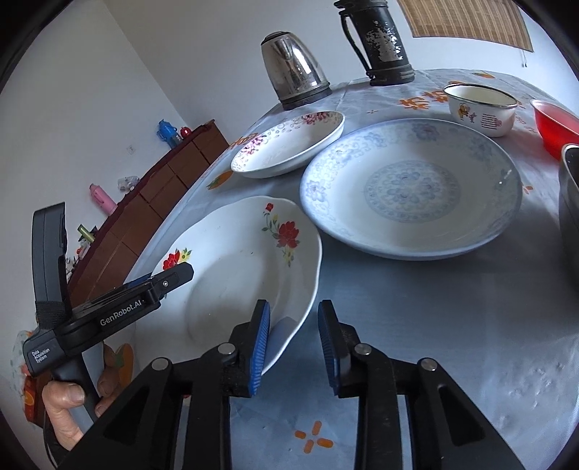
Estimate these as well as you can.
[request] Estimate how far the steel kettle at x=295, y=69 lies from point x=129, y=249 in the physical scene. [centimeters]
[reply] 173.6 cm
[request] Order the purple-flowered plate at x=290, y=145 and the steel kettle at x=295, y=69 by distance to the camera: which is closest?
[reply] the purple-flowered plate
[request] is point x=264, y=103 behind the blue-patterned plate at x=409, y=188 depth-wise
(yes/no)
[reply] yes
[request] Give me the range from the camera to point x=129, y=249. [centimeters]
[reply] 146.3 cm
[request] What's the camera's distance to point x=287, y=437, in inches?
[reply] 3.5 in
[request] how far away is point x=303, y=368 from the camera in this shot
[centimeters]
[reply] 11.4 cm
